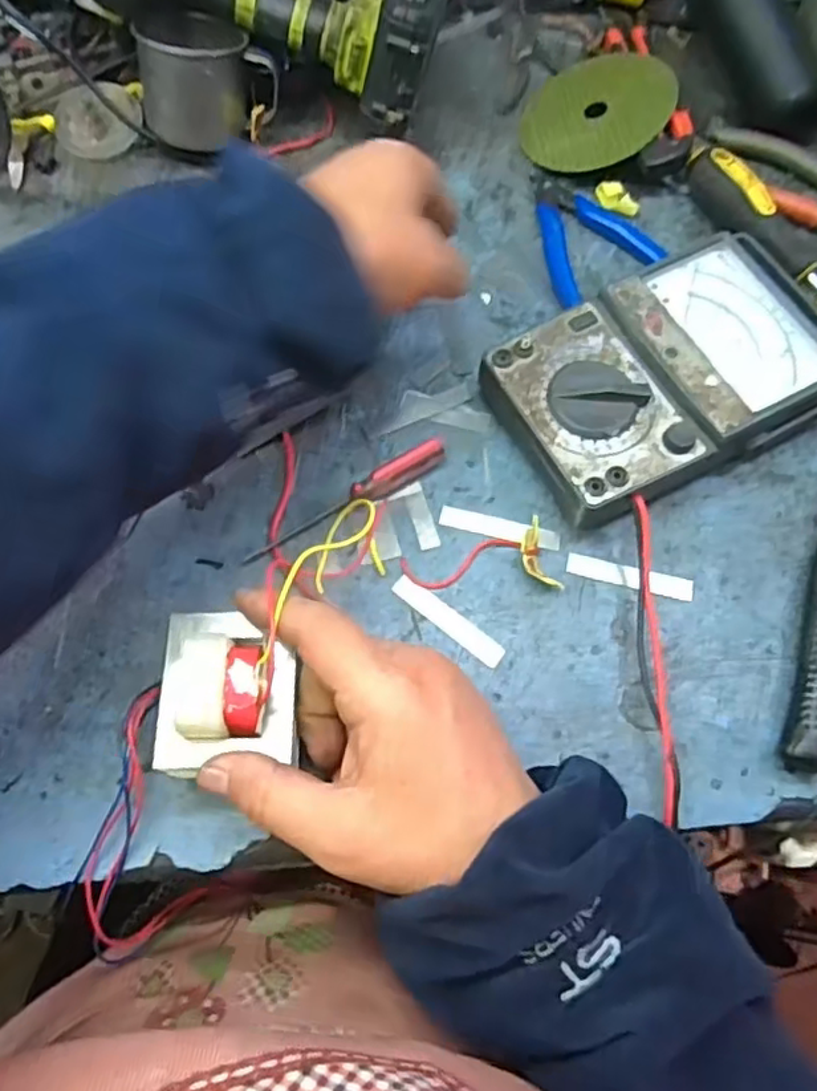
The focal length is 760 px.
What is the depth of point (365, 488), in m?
0.400
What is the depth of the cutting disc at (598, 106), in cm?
51.6
